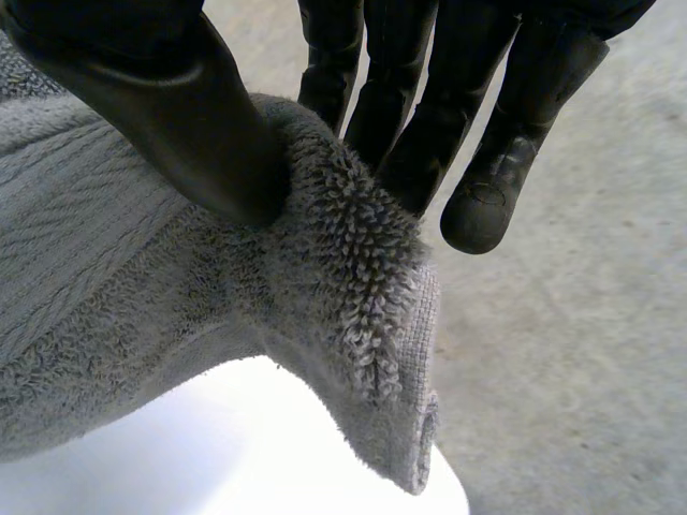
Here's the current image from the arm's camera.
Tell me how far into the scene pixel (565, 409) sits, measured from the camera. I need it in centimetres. 63.6 cm from the camera.
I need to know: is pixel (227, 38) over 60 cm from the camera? Yep
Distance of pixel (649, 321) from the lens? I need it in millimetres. Depth: 578 mm.
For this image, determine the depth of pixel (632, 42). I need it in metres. It's 0.553 m away.
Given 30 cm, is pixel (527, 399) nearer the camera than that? Nope
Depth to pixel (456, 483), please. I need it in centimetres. About 71.1 cm.
